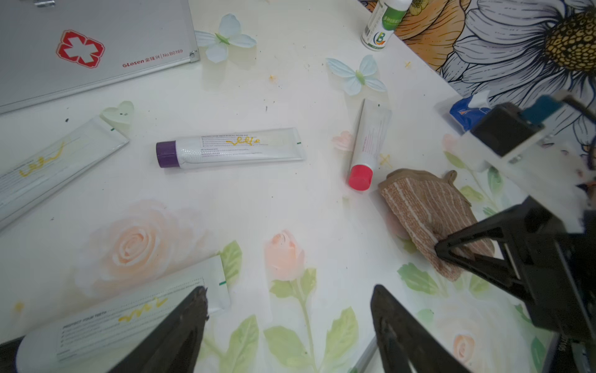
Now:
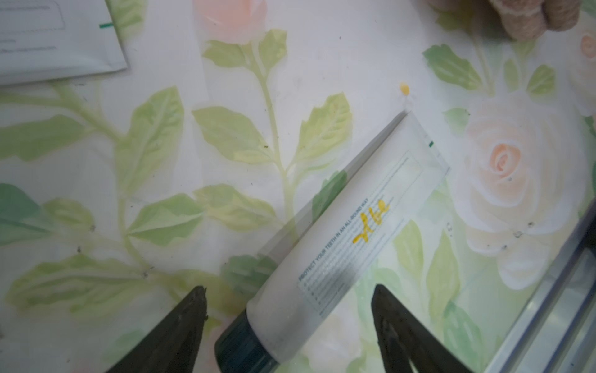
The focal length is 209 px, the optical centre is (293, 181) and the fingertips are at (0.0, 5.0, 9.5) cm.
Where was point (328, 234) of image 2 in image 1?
out of view
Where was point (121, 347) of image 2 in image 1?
out of view
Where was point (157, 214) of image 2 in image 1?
out of view
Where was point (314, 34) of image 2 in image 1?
[332, 268]
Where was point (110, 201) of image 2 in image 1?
out of view
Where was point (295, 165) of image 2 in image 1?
[324, 365]
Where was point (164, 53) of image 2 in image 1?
[249, 292]
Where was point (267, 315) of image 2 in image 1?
out of view
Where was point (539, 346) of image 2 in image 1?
out of view
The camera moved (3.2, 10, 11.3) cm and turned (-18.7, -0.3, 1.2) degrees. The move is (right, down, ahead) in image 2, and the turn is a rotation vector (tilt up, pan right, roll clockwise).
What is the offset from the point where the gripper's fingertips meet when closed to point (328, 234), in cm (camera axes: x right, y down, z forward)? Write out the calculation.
In image 1: out of view, so can't triangulate
Depth ≈ 11.9 cm
Right of the camera ≈ 2.0 cm
Down from the camera ≈ 2.8 cm
Offset = (right, down, depth) - fingertips = (2.0, 2.8, 11.9) - (0.0, 5.0, 9.5) = (2.0, -2.2, 2.4) cm
Would closing now pinch that exact spot? no
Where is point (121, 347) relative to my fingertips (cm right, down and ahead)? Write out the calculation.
In image 1: out of view, so can't triangulate
Depth ≈ 10.4 cm
Right of the camera ≈ -8.6 cm
Down from the camera ≈ 7.7 cm
Offset = (right, down, depth) - fingertips = (-8.6, 7.7, 10.4) - (0.0, 5.0, 9.5) = (-8.6, 2.7, 0.9) cm
Would closing now pinch that exact spot? no
